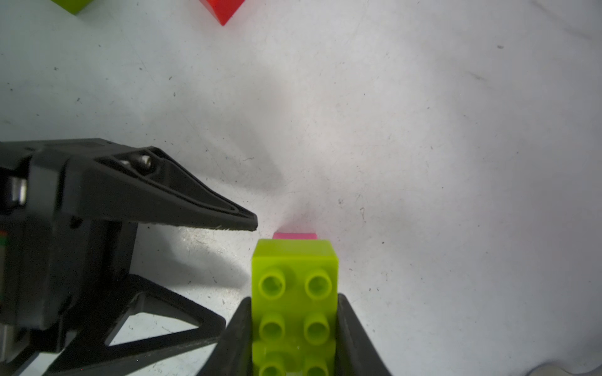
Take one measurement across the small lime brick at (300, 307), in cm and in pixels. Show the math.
Actual span ≈ 3.1 cm
Edge pixels: (251, 307), (336, 307)
Span in the image = 336 − 251 = 85 px
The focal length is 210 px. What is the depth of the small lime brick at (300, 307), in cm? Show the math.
Distance = focal length × actual span / span in the image = 210 × 3.1 / 85 = 7.7 cm
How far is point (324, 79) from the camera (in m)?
0.140
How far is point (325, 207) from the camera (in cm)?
14.9
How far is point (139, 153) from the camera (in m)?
0.097
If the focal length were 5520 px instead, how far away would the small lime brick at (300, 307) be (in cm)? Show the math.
Distance = focal length × actual span / span in the image = 5520 × 3.1 / 85 = 201.3 cm
